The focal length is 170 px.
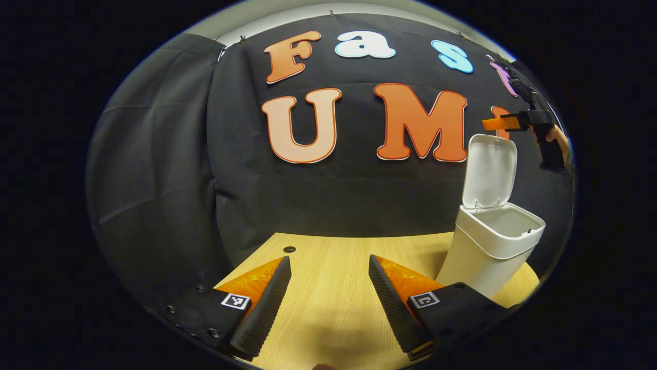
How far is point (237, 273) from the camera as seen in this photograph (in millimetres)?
449

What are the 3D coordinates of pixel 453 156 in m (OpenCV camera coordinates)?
(0.464, -0.137, 0.467)

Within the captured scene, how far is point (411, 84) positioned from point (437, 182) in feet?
1.356

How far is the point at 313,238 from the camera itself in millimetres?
693

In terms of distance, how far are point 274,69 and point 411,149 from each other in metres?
0.632

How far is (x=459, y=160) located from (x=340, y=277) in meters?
0.632

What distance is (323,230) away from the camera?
2.198 feet

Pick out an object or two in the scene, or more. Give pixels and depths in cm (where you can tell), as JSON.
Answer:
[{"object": "white bin", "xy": [493, 246]}, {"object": "wooden table", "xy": [328, 308], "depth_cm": 32.8}]

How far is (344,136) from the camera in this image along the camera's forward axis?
1.693 ft

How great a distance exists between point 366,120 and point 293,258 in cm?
61.9

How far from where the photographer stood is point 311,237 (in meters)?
0.701

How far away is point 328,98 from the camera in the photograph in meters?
0.473

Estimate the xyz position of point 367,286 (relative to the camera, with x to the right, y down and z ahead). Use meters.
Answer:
(0.116, 0.325, 0.396)

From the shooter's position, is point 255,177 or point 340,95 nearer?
point 340,95

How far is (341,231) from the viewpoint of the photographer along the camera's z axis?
0.659m

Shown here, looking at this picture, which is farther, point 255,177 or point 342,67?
point 255,177

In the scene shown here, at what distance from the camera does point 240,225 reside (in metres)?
0.649
